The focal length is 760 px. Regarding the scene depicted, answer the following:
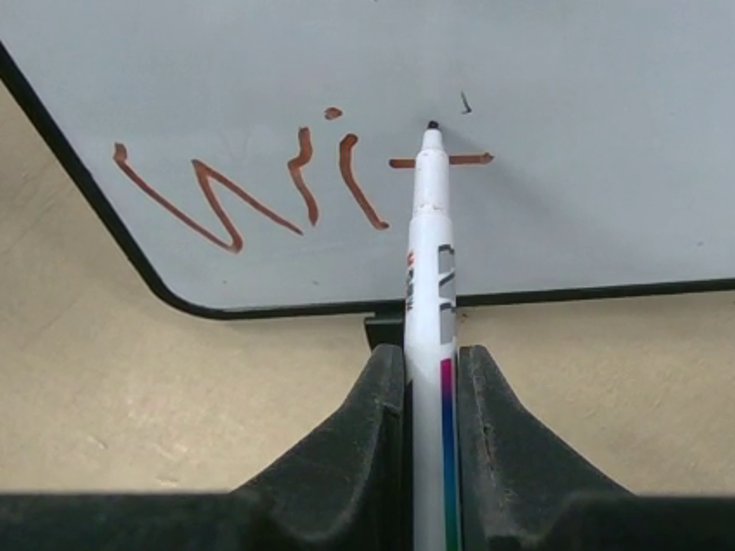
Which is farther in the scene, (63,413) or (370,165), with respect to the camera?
(63,413)

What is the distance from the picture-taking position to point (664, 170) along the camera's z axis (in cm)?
19.2

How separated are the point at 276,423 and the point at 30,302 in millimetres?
104

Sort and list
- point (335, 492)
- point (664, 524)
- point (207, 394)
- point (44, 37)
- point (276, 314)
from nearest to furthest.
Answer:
1. point (664, 524)
2. point (335, 492)
3. point (44, 37)
4. point (276, 314)
5. point (207, 394)

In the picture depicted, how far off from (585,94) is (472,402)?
9.8 cm

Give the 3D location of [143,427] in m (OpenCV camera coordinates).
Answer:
(-0.083, 0.056, 0.288)

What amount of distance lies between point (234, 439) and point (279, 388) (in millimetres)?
25

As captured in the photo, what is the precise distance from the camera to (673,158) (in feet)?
0.618

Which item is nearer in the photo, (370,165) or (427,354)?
(427,354)

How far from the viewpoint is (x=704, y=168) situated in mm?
189

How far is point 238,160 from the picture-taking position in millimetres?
202

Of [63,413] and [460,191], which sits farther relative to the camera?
[63,413]

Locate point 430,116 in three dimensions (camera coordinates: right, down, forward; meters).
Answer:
(0.016, -0.039, 0.185)

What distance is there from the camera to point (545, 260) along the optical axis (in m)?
0.226

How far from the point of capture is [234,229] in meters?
0.225

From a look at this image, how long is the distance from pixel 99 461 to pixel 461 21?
215 millimetres

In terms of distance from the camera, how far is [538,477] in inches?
3.19

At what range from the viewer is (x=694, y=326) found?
10.13 inches

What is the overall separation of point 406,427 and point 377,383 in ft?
0.056

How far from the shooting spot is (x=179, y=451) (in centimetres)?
28.6

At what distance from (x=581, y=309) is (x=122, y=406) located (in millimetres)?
173

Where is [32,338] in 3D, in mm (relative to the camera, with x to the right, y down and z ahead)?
(-125, 24, 296)

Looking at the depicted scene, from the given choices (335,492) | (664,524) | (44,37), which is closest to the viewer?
(664,524)
